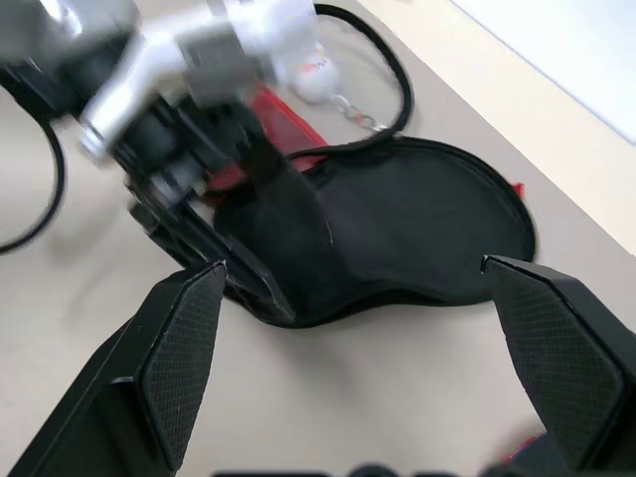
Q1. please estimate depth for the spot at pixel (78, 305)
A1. about 9.3 in

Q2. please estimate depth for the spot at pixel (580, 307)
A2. about 2.8 in

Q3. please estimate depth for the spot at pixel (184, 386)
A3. about 2.9 in

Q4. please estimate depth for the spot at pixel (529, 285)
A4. about 3.3 in

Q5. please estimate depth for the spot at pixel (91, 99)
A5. about 6.8 in

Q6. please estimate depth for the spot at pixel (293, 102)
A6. about 14.0 in

